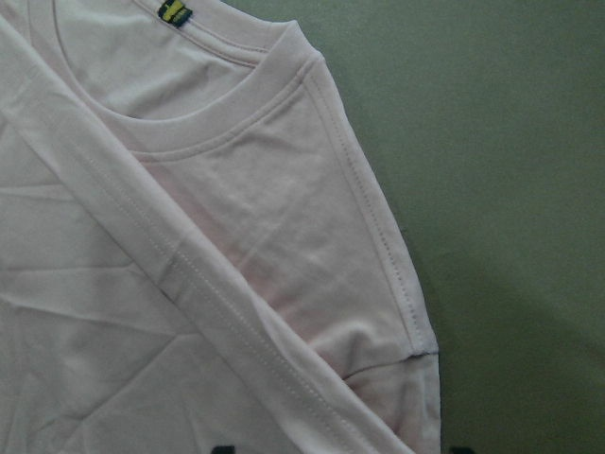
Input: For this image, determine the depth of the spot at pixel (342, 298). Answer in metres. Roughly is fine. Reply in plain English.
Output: The spot at pixel (342, 298) lies at roughly 0.18 metres from the camera.
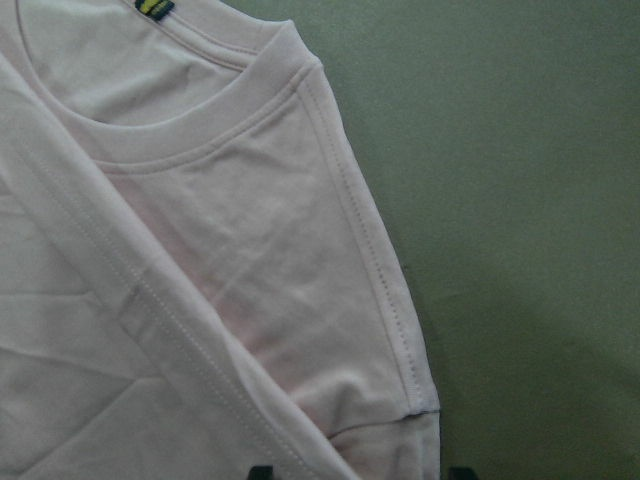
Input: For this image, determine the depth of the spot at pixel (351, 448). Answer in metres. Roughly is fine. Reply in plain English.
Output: The spot at pixel (351, 448) lies at roughly 0.16 metres from the camera.
